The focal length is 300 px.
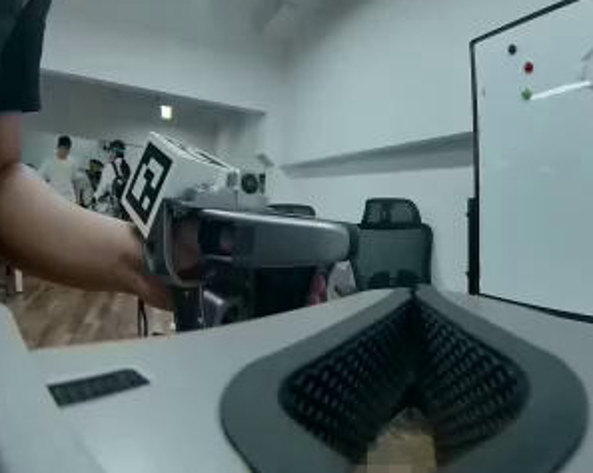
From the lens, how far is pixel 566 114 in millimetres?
515

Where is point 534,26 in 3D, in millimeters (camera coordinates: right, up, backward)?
(662, 602, -542)

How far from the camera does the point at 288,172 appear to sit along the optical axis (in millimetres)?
3621

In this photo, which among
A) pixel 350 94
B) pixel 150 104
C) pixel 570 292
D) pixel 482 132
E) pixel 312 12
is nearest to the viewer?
pixel 570 292

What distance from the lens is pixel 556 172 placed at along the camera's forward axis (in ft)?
1.894

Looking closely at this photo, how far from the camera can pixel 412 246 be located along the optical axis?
1.589m

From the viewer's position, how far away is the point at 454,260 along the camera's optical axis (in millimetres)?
1507

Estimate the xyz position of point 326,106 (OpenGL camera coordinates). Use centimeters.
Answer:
(22.3, 117.5, -264.2)

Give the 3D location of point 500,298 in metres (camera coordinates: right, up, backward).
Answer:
(0.594, -0.228, -0.804)

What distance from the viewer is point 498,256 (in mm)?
794

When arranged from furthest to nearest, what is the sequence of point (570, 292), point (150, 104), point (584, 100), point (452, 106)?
point (150, 104), point (452, 106), point (570, 292), point (584, 100)

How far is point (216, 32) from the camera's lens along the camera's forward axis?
10.980ft

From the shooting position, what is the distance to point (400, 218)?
5.347 feet

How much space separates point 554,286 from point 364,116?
1.828m

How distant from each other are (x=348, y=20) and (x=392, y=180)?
5.358ft

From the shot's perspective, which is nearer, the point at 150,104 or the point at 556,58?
the point at 556,58

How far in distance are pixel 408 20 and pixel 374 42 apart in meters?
0.387

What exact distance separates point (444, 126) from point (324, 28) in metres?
2.123

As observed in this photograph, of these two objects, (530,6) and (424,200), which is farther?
(424,200)

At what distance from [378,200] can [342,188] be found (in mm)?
905

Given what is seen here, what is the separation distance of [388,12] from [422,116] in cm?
99.6

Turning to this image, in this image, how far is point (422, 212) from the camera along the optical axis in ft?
5.615

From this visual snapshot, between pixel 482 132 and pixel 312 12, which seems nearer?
pixel 482 132
